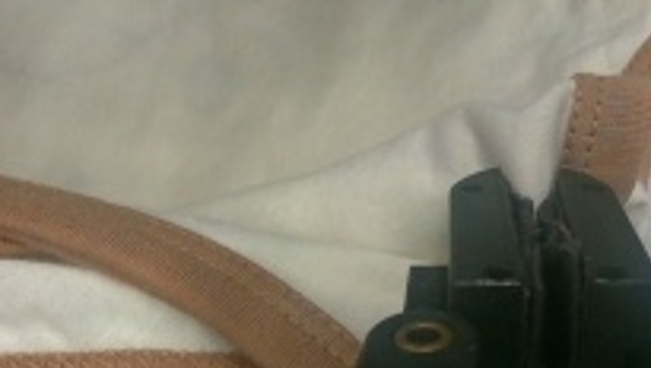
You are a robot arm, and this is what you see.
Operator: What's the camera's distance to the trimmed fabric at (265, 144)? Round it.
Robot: 0.20 metres.
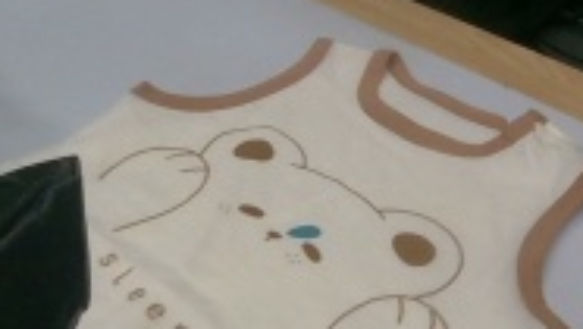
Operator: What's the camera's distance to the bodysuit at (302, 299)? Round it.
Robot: 0.30 metres.
